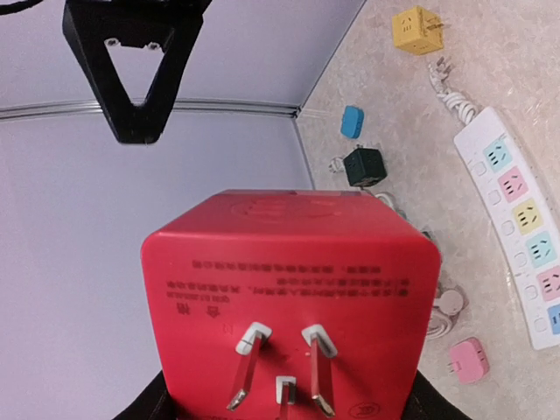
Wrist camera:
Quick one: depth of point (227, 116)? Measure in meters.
around 0.878 m

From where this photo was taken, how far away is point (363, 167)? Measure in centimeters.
around 53.5 cm

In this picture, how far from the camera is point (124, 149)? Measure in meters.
around 0.725 m

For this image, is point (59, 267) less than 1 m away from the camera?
yes

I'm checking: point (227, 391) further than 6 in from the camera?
no

